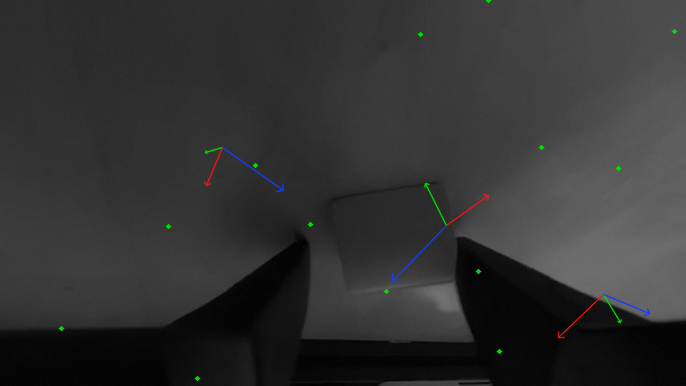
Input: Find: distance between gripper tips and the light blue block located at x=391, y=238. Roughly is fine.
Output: 2 centimetres
